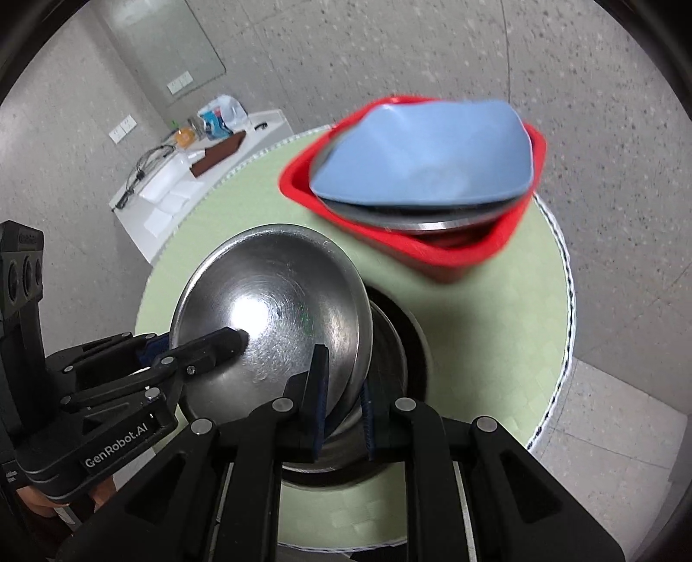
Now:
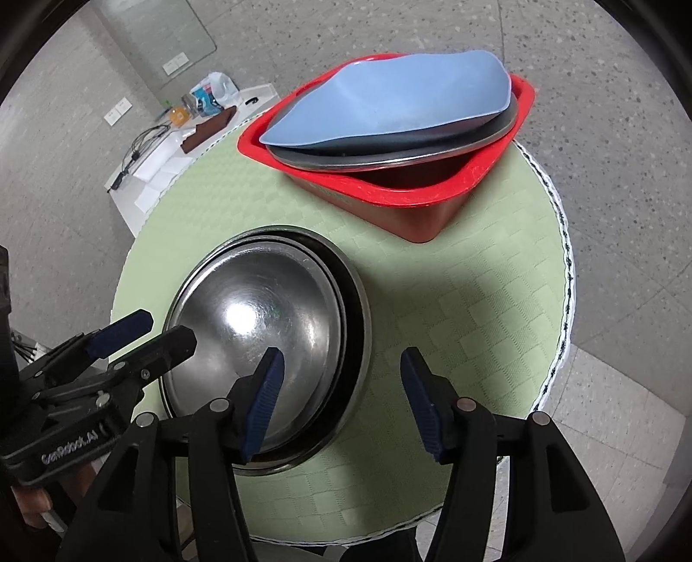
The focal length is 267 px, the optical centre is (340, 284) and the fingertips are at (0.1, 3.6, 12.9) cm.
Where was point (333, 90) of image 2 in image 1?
[366, 137]
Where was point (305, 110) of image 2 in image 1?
[344, 158]
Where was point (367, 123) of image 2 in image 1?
[409, 183]
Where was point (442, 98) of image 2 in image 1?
[472, 157]
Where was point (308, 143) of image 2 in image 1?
[361, 200]
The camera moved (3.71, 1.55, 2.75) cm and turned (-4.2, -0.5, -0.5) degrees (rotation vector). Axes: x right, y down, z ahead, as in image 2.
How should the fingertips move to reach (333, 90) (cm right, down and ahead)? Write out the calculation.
Same point in image 1: (366, 137)
Lens distortion: too large to triangulate
Depth by eye ~ 20.7 cm
Right of the camera ~ -0.7 cm
Down from the camera ~ -18.7 cm
From the fingertips = (right, down, depth) - fingertips = (-0.7, -18.7, 20.7) - (0.1, 3.6, 12.9) = (-0.8, -22.3, 7.8) cm
Would the fingertips close on that exact spot? no
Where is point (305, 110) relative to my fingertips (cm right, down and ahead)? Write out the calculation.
Same point in image 1: (344, 158)
Lens distortion: too large to triangulate
Depth by eye ~ 19.3 cm
Right of the camera ~ -3.0 cm
Down from the camera ~ -15.0 cm
From the fingertips = (right, down, depth) - fingertips = (-3.0, -15.0, 19.3) - (0.1, 3.6, 12.9) = (-3.1, -18.6, 6.4) cm
Would the fingertips close on that exact spot? no
